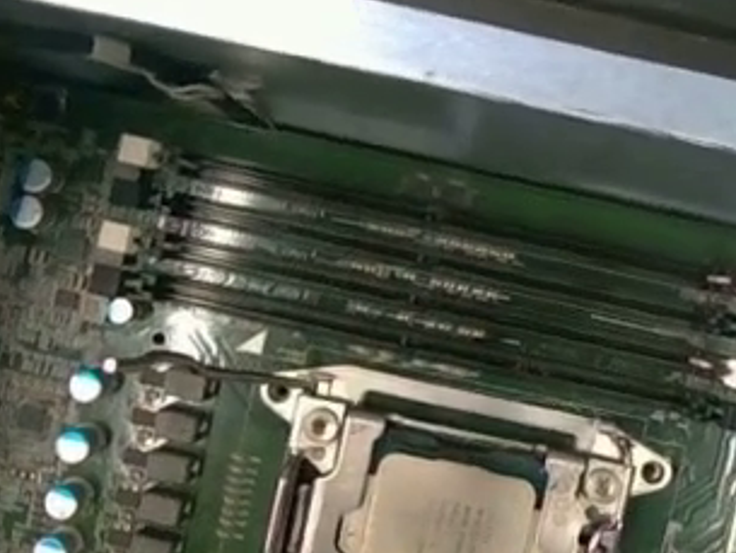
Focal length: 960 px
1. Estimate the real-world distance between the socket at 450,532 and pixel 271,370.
0.060 meters
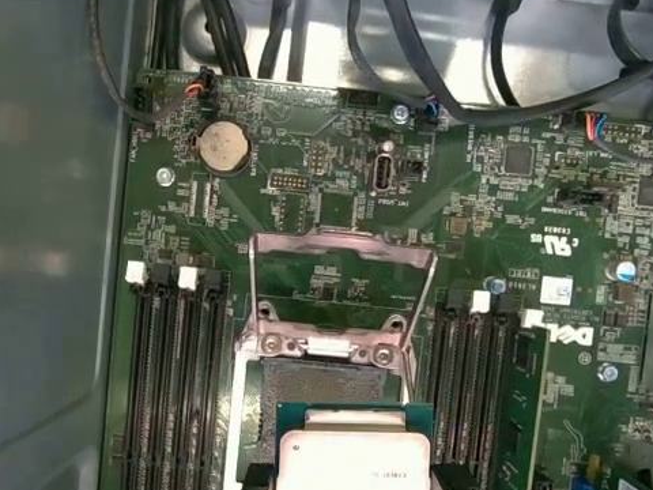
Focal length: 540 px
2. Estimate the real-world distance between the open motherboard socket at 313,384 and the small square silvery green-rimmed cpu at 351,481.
0.081 meters
